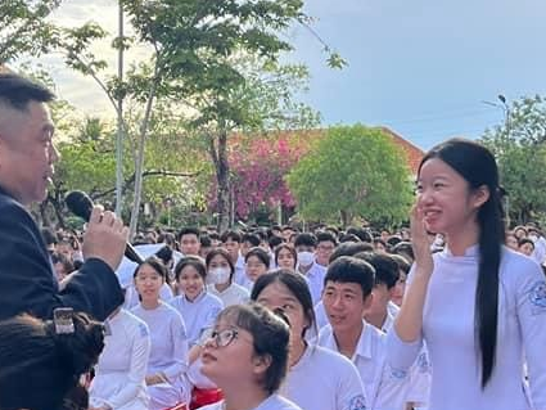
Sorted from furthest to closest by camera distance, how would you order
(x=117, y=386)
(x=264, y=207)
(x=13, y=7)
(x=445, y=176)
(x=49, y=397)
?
(x=264, y=207) → (x=13, y=7) → (x=117, y=386) → (x=445, y=176) → (x=49, y=397)

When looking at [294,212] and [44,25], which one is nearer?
[44,25]

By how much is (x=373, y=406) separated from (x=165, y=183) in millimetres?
30981

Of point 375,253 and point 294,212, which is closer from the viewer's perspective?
point 375,253

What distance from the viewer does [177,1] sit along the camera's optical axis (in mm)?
17559

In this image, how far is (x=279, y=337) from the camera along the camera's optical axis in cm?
357

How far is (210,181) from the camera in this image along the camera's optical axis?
123ft

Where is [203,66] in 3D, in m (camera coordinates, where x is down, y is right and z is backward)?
(-2.31, -1.16, -17.91)

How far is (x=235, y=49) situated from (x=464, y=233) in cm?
1508

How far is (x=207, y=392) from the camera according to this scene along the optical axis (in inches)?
308

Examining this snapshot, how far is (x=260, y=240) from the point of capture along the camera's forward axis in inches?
610

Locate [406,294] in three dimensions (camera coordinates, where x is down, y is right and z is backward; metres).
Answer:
(0.31, 0.46, -3.78)

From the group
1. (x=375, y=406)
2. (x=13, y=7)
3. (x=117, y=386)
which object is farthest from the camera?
(x=13, y=7)

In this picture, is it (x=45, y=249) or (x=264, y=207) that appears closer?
(x=45, y=249)

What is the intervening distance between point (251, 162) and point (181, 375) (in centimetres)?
3300

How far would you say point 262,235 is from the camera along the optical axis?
17152mm

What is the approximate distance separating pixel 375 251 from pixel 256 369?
163 inches

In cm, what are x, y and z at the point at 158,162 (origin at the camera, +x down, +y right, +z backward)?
(-135, -363, -3417)

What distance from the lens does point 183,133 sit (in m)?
33.2

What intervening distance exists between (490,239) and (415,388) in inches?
87.6

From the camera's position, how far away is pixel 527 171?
3484 cm

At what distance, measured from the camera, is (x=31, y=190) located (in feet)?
9.51

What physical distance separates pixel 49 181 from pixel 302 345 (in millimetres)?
1593
